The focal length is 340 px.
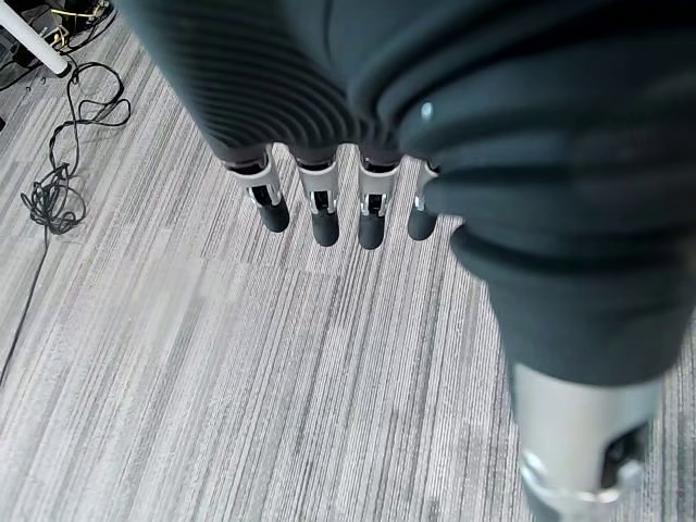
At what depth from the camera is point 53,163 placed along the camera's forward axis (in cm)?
95.6

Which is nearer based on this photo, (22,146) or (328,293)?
(328,293)

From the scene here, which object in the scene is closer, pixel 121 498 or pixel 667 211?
pixel 667 211

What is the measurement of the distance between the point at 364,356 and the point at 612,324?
0.49m

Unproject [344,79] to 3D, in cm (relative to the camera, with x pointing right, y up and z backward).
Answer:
(-0.2, 3.8, -6.4)

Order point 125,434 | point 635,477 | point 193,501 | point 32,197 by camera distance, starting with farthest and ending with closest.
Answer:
1. point 32,197
2. point 125,434
3. point 193,501
4. point 635,477

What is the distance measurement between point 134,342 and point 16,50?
1.20 metres

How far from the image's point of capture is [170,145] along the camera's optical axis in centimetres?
84.5

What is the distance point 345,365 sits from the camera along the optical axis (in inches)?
21.37

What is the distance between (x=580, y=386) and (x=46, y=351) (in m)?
1.01

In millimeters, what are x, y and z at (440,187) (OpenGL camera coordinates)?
(18, 19, -70)

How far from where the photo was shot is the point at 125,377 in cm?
66.4

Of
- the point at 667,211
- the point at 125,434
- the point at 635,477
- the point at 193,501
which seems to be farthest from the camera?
the point at 125,434

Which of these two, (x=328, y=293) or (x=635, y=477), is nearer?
(x=635, y=477)

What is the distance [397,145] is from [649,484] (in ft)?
1.73

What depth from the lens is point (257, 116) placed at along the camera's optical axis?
0.08 meters

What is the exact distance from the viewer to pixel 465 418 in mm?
469

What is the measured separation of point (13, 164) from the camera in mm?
1007

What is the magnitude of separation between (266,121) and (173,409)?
66.8 centimetres

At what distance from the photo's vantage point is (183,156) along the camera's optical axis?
2.688ft

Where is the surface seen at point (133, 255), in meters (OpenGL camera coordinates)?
(-0.498, 0.057, -0.764)

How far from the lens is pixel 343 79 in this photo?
0.212 ft

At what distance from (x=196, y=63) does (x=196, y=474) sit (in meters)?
0.66
